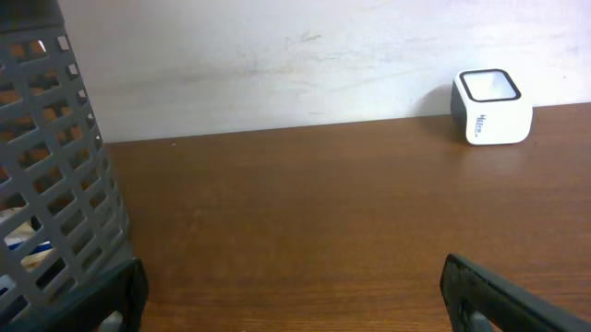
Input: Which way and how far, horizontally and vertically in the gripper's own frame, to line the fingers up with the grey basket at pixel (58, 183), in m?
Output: The in-plane displacement from the gripper axis to the grey basket at pixel (58, 183) amounts to 0.197 m left and 0.049 m down.
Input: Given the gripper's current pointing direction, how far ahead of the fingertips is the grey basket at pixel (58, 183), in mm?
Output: Roughly 143 mm.
